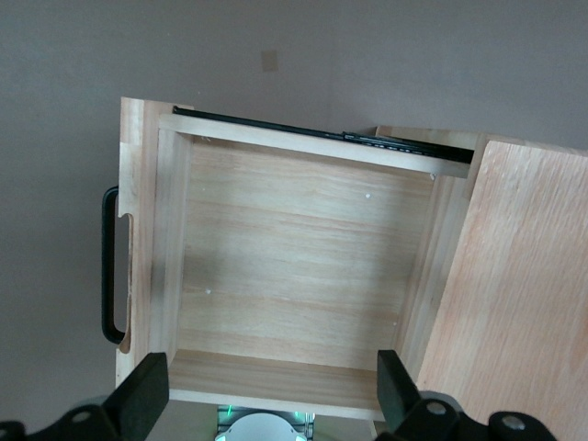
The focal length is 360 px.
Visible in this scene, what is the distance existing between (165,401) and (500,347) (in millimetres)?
287

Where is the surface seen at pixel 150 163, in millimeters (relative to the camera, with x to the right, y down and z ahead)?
(-116, -50, 281)

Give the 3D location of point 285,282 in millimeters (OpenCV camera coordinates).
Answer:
(-14, 65, 412)

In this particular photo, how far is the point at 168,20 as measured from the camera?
51.9cm

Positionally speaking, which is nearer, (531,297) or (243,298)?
(531,297)

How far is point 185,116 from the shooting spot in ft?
0.99

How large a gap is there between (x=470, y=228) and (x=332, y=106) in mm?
352

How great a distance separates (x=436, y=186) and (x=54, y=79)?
568 mm

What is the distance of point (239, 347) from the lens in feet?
1.43

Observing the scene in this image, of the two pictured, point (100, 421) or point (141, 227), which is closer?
point (100, 421)

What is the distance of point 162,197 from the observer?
311 mm

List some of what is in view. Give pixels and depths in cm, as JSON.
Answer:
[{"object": "dark metal runner", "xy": [331, 136], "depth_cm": 32.7}]

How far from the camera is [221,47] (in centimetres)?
53.2

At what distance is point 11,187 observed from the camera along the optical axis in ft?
1.90

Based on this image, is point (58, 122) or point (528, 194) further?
point (58, 122)

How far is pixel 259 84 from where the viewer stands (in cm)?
54.9

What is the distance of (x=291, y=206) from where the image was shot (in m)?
0.39

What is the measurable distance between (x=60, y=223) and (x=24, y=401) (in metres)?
0.39
